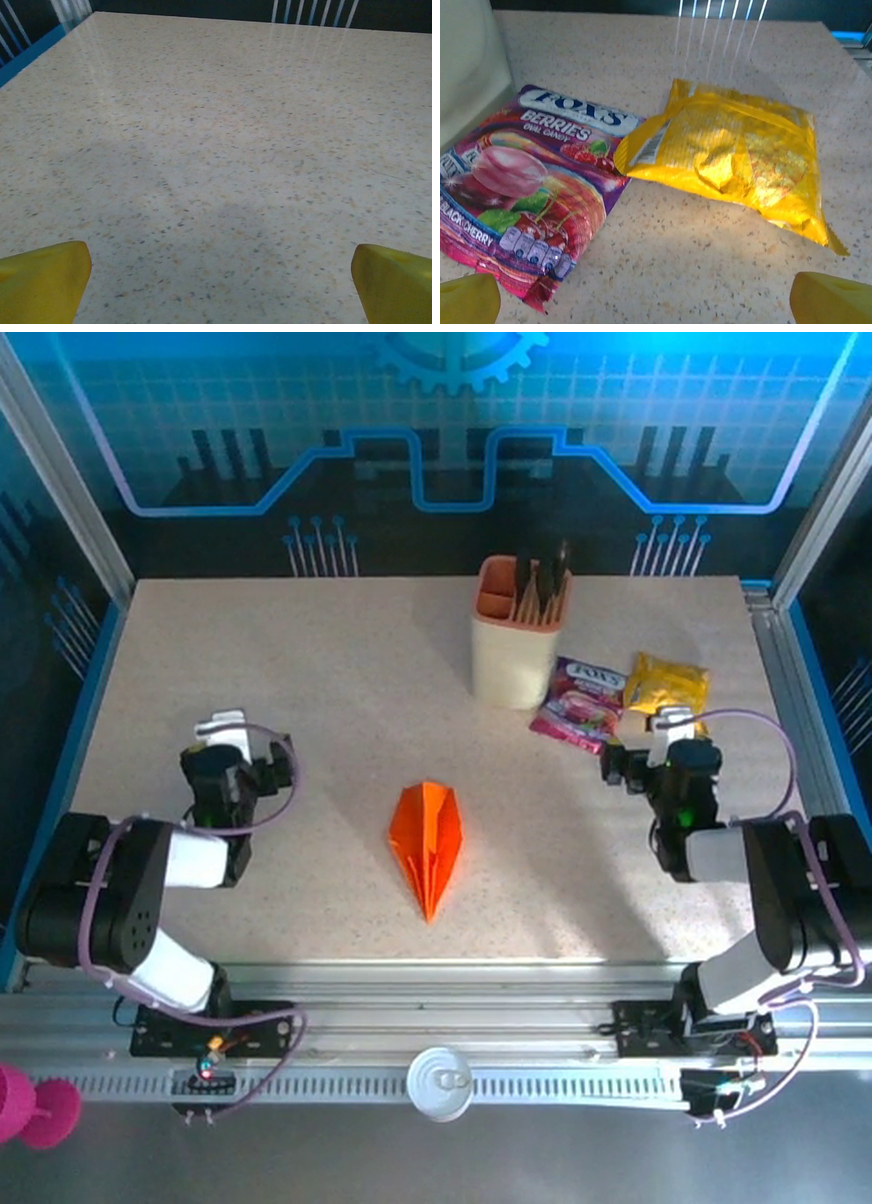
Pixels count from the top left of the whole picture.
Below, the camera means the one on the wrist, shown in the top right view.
The arm brings its fingertips to the yellow packet seen at (737,156) by translating the gripper 6 centimeters right, 1 centimeter up and 9 centimeters forward.
The separation between the fingertips and the pink packet seen at (522,195) measures 10 centimeters.
